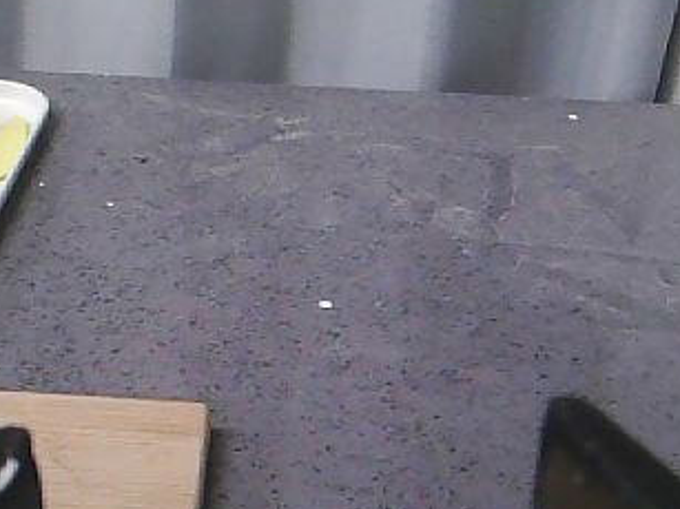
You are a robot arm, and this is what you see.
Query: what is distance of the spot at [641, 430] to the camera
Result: 448 millimetres.
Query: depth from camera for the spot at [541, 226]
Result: 579 millimetres.
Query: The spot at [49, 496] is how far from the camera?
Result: 109 millimetres.
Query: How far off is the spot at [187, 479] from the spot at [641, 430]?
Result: 185 millimetres.
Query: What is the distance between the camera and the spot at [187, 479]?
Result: 380 millimetres.
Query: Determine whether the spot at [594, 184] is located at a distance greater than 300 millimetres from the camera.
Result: Yes.
